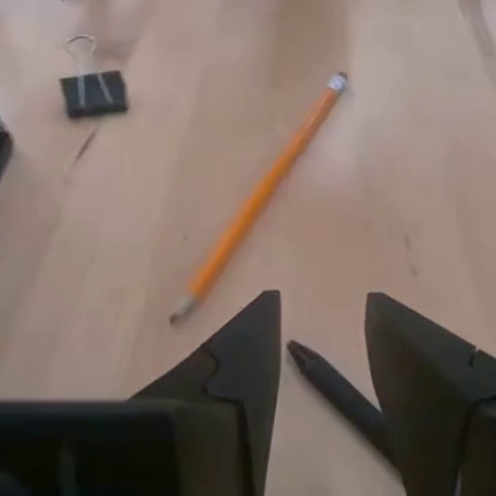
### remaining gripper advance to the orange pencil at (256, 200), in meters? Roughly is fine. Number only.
0.11

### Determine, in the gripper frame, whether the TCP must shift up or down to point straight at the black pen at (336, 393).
down

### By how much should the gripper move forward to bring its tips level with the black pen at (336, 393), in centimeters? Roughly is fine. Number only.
4

